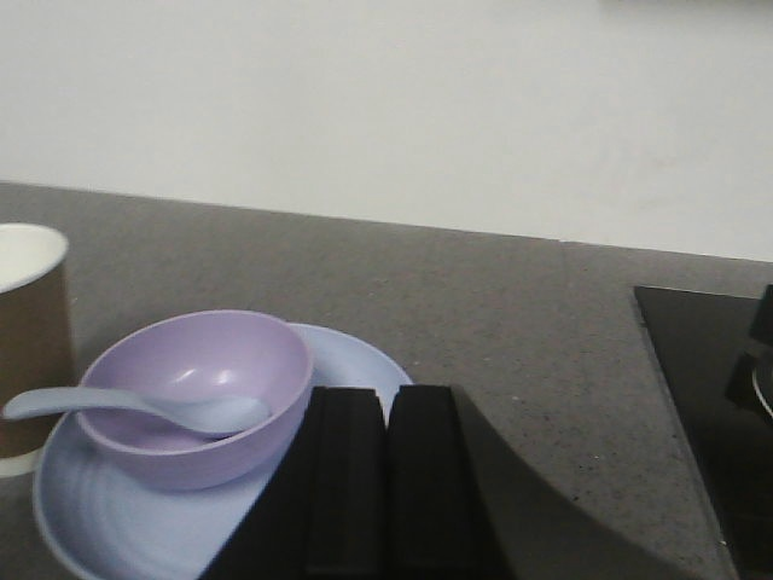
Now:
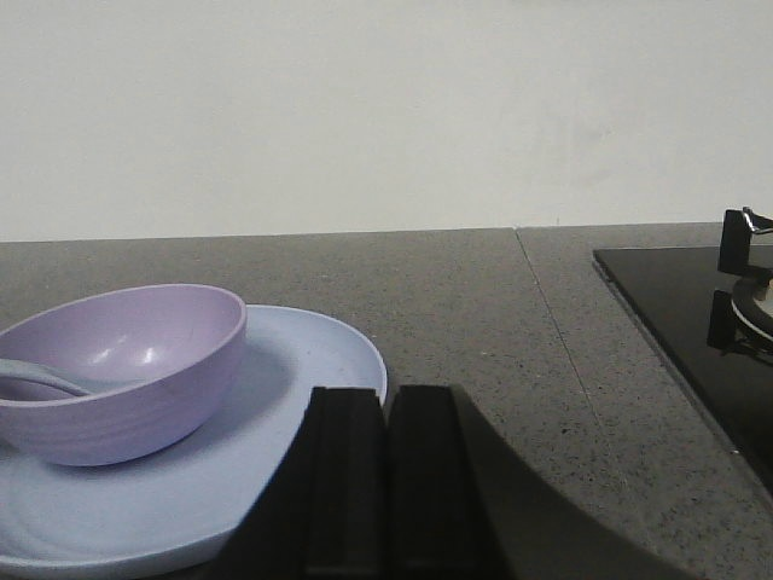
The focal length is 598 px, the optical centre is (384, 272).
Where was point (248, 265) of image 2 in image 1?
[306, 254]
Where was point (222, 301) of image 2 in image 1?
[289, 337]
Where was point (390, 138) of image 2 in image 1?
[453, 141]
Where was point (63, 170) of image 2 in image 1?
[140, 133]
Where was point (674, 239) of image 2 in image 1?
[717, 279]
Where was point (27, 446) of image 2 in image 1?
[130, 472]
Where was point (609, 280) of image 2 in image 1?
[643, 325]
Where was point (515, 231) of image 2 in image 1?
[562, 245]
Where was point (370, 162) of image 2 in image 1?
[430, 161]
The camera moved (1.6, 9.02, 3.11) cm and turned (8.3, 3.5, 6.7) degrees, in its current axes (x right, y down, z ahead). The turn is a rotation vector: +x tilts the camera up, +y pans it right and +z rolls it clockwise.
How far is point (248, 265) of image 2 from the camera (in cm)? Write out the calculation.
Match in image 1: (306, 254)
Lens distortion: small
Without the rotation = (306, 254) rotated by (-8.3, -3.5, -6.7) degrees = (271, 353)
Shift in y = 353 - 265 = 88 px
Pixels from centre = 353 - 272 = 81 px
Depth = (focal length · move down - pixels from centre · move ahead) / shift = (598 · 9.02 - 81 · 3.11) / 88 = (5393.96 - 251.91) / 88 = 5142.05 / 88 = 58.4 cm
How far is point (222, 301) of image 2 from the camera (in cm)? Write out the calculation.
Match in image 1: (289, 337)
Lens distortion: small
Without the rotation = (289, 337) rotated by (-8.3, -3.5, -6.7) degrees = (262, 441)
Shift in y = 441 - 301 = 140 px
Pixels from centre = 441 - 272 = 169 px
Depth = (focal length · move down - pixels from centre · move ahead) / shift = (598 · 9.02 - 169 · 3.11) / 140 = (5393.96 - 525.59) / 140 = 4868.37 / 140 = 34.8 cm
